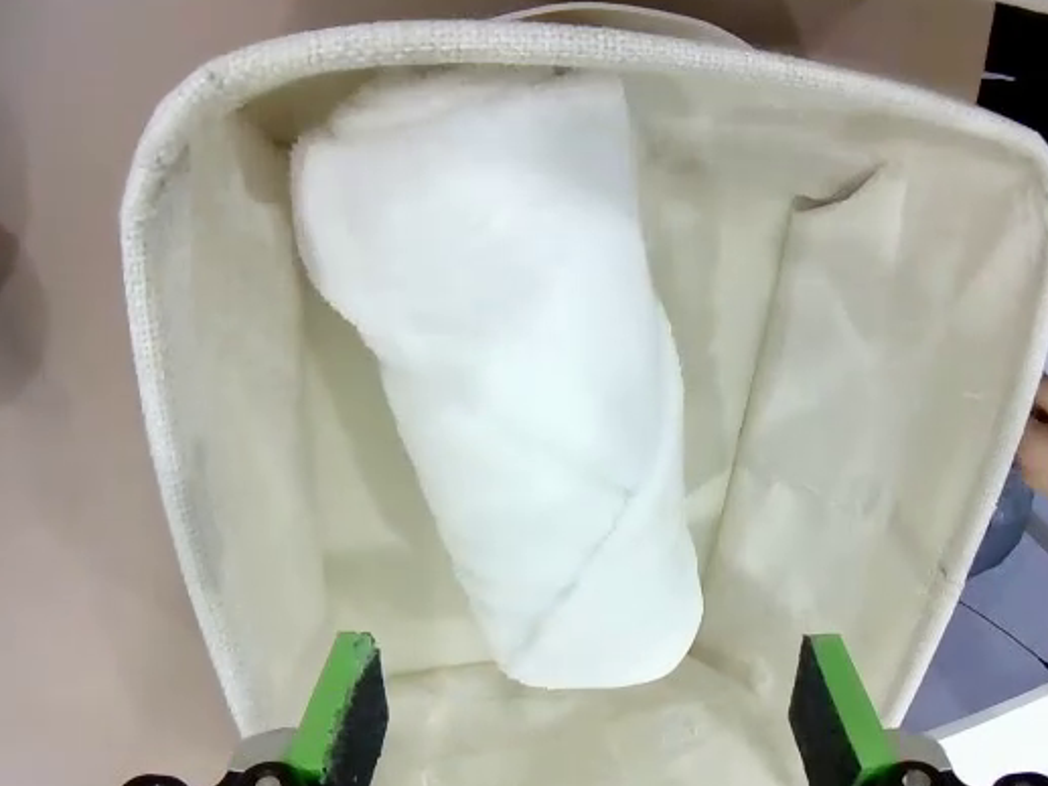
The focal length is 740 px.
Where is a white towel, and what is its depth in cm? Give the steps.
Position in the image: (517, 418)
Edges: (390, 407), (675, 351)
Span in the image = √((675 - 390)² + (407 - 351)²) = 290 px
Physical span ≈ 7.5 cm
Distance from the camera = focal length · physical span / span in the image = 740 · 7.5 / 290 = 19.1 cm
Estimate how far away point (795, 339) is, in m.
0.27
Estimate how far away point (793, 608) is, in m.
0.30
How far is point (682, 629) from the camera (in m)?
0.25
